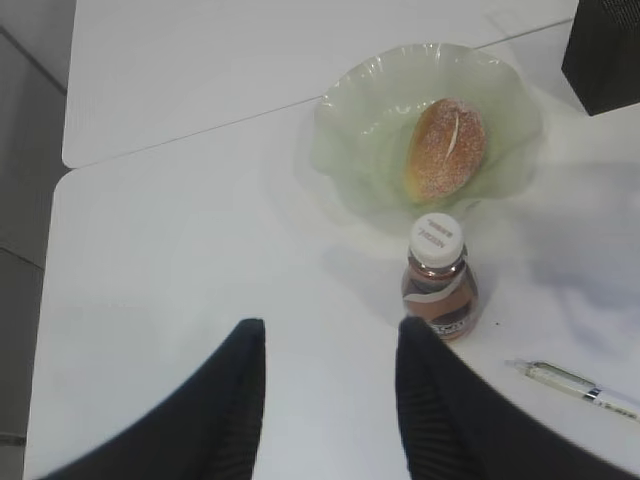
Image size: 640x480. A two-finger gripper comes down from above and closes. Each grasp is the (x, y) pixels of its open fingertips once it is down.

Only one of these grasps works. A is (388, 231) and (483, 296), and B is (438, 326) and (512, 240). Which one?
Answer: A

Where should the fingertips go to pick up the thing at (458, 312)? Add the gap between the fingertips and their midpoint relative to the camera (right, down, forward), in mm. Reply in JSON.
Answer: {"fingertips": [[376, 259], [502, 268]], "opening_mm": 79, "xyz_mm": [75, 26, 320]}

